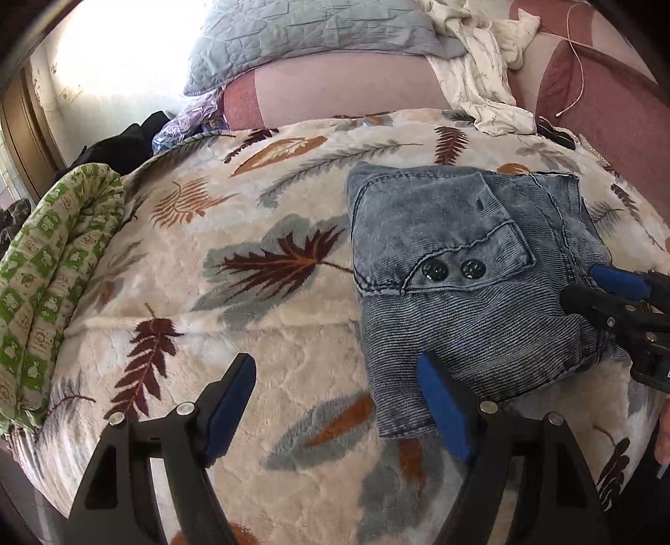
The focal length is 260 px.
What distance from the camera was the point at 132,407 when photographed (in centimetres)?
13.7

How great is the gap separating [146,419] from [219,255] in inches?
6.59

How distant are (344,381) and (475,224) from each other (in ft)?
0.403

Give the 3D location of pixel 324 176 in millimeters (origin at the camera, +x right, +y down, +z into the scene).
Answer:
(-13, -144, 305)

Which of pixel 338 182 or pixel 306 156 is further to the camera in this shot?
pixel 306 156

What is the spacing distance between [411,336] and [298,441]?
3.32 inches

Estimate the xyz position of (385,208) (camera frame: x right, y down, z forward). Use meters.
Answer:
(0.034, -0.054, 0.164)

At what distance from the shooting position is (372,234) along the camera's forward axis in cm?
15.9

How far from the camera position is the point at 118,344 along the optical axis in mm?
174

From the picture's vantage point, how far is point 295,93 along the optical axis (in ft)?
1.443

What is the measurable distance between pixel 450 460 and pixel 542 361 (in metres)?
0.070

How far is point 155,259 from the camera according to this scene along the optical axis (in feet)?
0.826

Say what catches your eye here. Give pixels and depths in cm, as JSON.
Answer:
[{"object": "pants", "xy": [460, 268], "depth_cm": 12.4}, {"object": "blanket", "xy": [176, 268], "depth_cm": 23.6}]

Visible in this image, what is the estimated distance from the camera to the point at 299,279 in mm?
202

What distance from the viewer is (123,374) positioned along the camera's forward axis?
6.14 inches

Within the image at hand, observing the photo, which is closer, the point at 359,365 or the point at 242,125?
the point at 359,365

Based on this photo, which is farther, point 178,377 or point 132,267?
point 132,267

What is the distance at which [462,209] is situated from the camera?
5.67 inches
